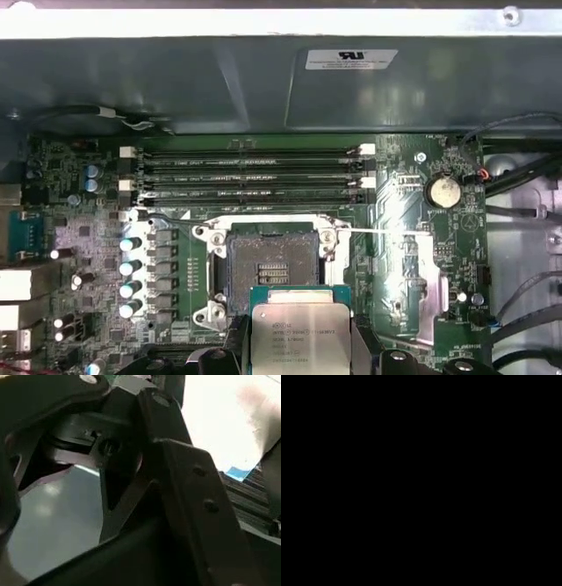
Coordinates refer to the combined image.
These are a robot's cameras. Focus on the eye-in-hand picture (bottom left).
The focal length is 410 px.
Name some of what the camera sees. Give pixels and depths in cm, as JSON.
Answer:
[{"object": "cpu", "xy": [239, 409], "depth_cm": 14.4}]

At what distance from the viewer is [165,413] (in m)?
0.11

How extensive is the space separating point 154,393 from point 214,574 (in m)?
0.06

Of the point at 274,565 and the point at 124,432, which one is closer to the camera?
the point at 274,565

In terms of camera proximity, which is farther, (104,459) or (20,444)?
(104,459)

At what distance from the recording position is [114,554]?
0.07m

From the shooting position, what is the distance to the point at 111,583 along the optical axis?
0.07m

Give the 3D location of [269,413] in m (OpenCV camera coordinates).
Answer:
(0.047, -0.024, 0.144)

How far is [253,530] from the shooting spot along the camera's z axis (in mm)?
92

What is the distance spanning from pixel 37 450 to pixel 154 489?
34 mm

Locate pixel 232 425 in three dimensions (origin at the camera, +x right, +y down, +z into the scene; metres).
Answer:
(0.035, -0.020, 0.149)

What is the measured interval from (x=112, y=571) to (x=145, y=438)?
0.125 ft

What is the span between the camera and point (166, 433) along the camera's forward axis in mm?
100

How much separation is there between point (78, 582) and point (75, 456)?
0.05 m

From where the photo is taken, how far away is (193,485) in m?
0.08

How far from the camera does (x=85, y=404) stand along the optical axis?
0.10m

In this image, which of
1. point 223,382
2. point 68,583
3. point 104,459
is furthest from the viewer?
point 223,382

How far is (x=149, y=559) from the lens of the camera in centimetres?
7.6
